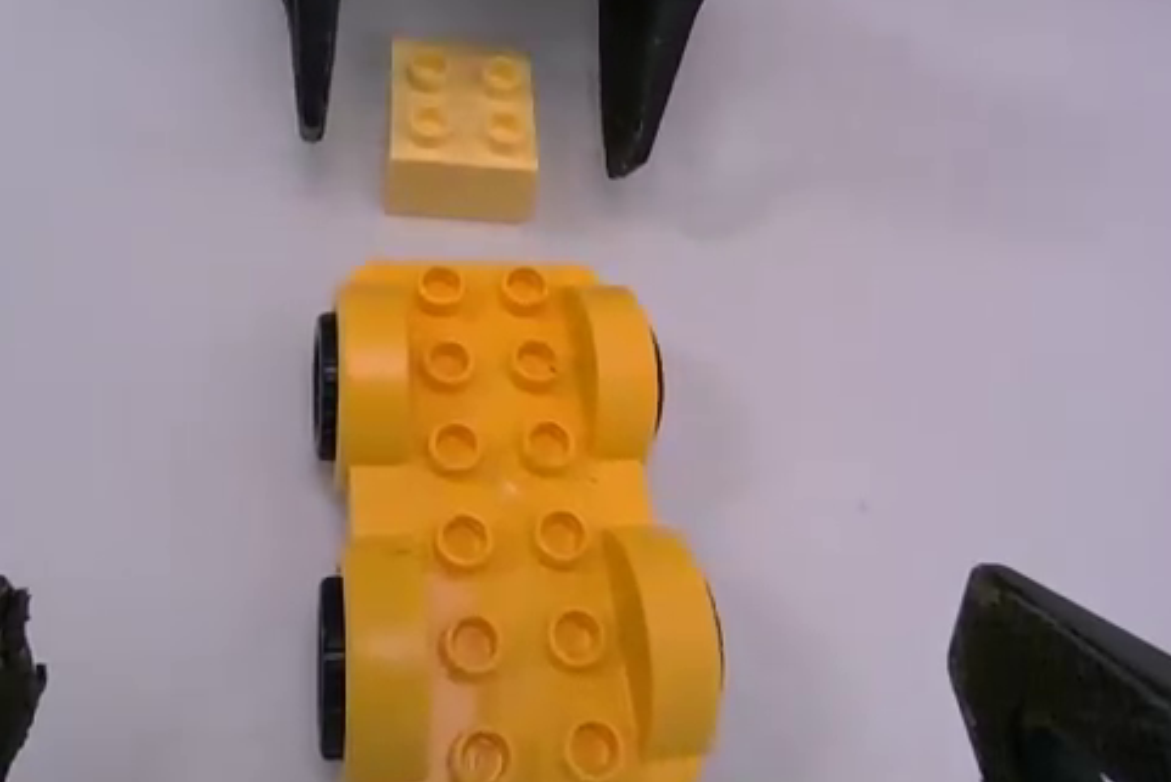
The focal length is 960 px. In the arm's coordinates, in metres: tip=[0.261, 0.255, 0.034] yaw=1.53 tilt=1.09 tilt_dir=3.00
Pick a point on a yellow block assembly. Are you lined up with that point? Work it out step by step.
Yellow block assembly: at (522, 666)
Where the gripper would land if lowered straight down: (429, 724)
Gap right in the image: about 0.014 m
Gap up in the image: about 0.010 m
Image right, in the arm's axes = (cos(yaw), sin(yaw)) = (cos(1.53), sin(1.53)) = (0.041, 0.999)
Image up, in the arm's axes = (-sin(yaw), cos(yaw)) = (-0.999, 0.041)
Move = gap right * image right + gap up * image up = 0.014 * (0.041, 0.999) + 0.010 * (-0.999, 0.041) = (-0.009, 0.014) m
Goal = tip + move = (0.261, 0.255) + (-0.009, 0.014) = (0.252, 0.269) m
Length of the move = sqrt((-0.009)^2 + 0.014^2) = 0.017 m
Lined up (within 0.02 m)? 0.017 < 0.02, so yes
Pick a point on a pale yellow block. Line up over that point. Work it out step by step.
Pale yellow block: at (463, 113)
Where the gripper would land if lowered straight down: (429, 724)
Gap right in the image: about 0.004 m
Gap up in the image: about 0.125 m
Image right, in the arm's axes = (cos(yaw), sin(yaw)) = (cos(1.53), sin(1.53)) = (0.041, 0.999)
Image up, in the arm's axes = (-sin(yaw), cos(yaw)) = (-0.999, 0.041)
Move = gap right * image right + gap up * image up = 0.004 * (0.041, 0.999) + 0.125 * (-0.999, 0.041) = (-0.125, 0.009) m
Goal = tip + move = (0.261, 0.255) + (-0.125, 0.009) = (0.136, 0.264) m
Length of the move = sqrt((-0.125)^2 + 0.009^2) = 0.125 m
Already lined up (within 0.02 m)? 0.125 >= 0.02, so no
